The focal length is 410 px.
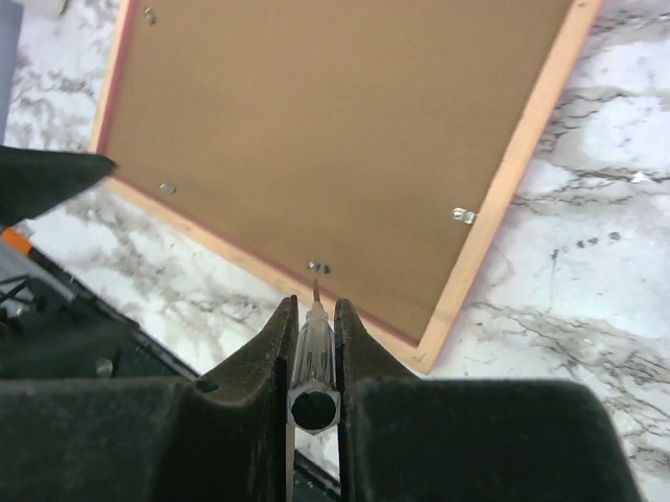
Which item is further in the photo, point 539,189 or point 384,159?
point 384,159

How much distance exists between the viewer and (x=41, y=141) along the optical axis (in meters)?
0.539

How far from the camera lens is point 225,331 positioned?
407 millimetres

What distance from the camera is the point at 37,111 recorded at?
0.540 m

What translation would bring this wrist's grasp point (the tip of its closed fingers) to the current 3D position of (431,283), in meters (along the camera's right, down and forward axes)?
(0.074, 0.002, 0.149)

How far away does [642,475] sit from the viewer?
9.99 inches

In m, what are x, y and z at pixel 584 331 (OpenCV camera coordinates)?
(0.160, 0.050, 0.264)

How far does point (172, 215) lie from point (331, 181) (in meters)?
0.174

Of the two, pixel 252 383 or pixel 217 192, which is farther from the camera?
pixel 217 192

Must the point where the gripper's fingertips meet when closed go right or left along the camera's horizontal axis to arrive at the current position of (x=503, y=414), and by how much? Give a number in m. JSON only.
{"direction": "right", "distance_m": 0.019}

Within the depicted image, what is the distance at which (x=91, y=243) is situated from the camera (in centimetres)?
50.0

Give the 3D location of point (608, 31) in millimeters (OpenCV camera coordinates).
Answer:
(167, -137, 250)

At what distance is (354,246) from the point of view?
32.5 cm

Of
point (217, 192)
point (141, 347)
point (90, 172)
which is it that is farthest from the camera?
point (141, 347)

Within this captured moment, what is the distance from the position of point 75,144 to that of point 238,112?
27.0 cm

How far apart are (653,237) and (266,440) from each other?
10.79 inches

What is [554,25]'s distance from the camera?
25.4 cm

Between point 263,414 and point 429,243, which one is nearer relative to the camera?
point 263,414

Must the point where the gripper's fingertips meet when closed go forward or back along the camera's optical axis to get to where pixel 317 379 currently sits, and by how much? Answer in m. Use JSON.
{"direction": "back", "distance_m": 0.053}

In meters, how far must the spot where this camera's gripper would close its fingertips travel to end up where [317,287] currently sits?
0.185

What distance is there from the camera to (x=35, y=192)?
21.3 centimetres

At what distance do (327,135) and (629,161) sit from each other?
0.686ft

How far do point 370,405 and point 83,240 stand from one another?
57.4 centimetres

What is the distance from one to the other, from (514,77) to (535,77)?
1.3 cm

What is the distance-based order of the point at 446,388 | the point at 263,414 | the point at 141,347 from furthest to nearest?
the point at 141,347 > the point at 263,414 > the point at 446,388

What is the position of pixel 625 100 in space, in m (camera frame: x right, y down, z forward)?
(0.176, -0.094, 0.248)

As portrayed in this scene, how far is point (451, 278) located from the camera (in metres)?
0.282
